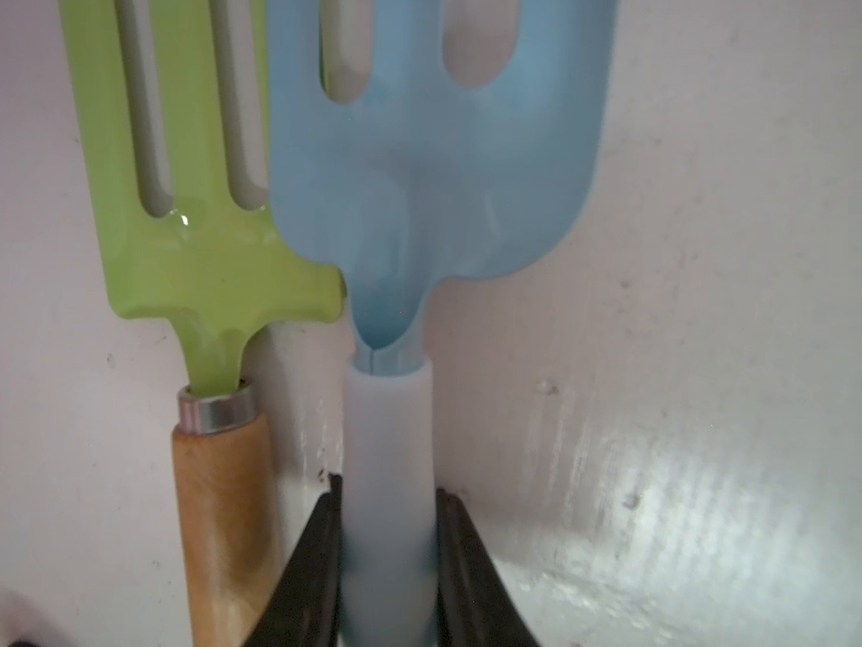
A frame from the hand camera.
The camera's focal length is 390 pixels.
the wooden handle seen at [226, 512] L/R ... left
